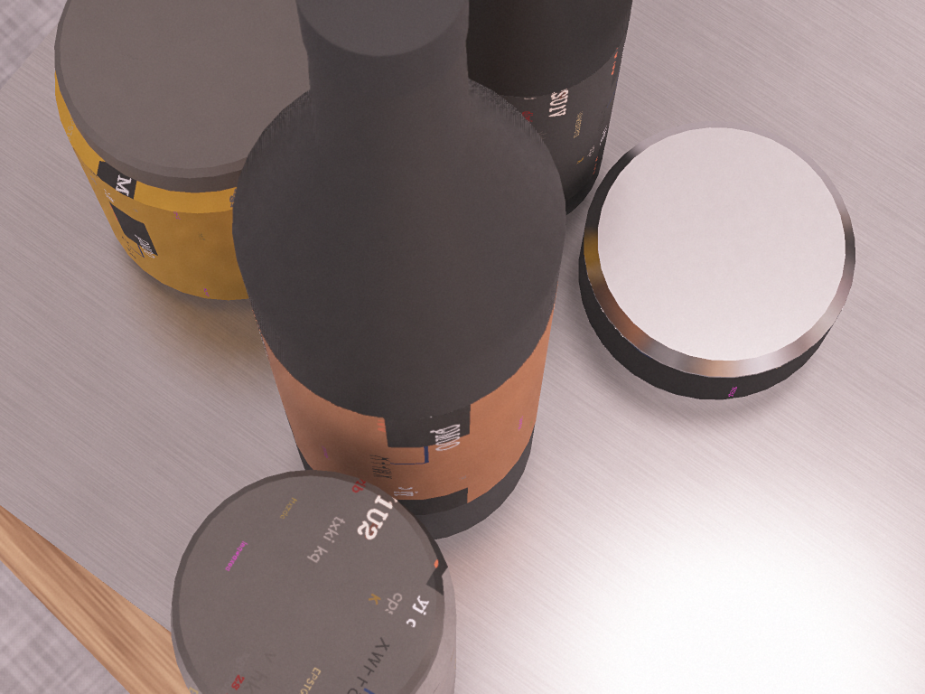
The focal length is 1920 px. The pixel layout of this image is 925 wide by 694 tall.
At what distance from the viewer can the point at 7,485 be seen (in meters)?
0.607

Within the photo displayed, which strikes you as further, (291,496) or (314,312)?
(291,496)

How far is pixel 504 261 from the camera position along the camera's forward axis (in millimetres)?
411

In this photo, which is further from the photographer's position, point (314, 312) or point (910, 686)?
point (910, 686)

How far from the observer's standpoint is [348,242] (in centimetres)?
39.4

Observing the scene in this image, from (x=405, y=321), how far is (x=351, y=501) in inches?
2.80

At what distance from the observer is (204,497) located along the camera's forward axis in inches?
23.85

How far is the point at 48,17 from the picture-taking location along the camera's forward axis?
4.513 ft

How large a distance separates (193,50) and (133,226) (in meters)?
0.064

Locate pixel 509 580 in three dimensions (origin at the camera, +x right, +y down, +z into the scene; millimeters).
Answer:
(15, 73, 598)

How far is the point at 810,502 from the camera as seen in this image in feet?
1.989

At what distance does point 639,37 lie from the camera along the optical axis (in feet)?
2.143

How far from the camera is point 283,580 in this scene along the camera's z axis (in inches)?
18.05

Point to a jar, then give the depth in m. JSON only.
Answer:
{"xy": [175, 120], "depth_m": 0.530}

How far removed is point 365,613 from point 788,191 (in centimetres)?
22.1

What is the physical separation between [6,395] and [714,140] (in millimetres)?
240

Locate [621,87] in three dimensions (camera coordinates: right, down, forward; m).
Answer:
(0.054, -0.088, 0.648)

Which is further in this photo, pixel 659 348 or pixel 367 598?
pixel 659 348

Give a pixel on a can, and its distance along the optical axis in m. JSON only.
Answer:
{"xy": [715, 259], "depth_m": 0.593}
